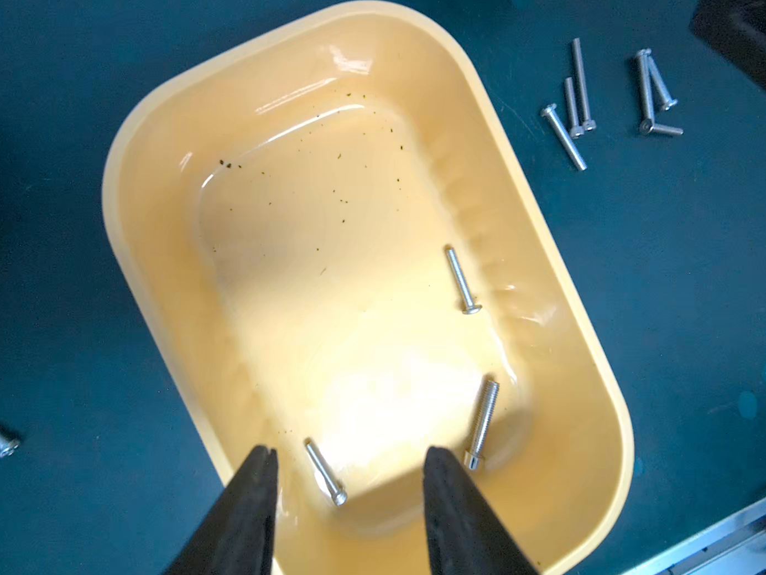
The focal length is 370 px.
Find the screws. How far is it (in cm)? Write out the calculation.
Position in the image: (462, 280)
Edge pixels: (449, 260), (474, 313)
Size in the image = √((474 − 449)² + (313 − 260)²) = 59 px
Real size ≈ 3.2 cm
Distance from the camera = focal length × real size ÷ size in the image = 370 × 3.2 ÷ 59 = 20.1 cm
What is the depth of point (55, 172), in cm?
20.3
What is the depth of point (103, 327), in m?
0.203
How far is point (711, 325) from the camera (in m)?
0.238
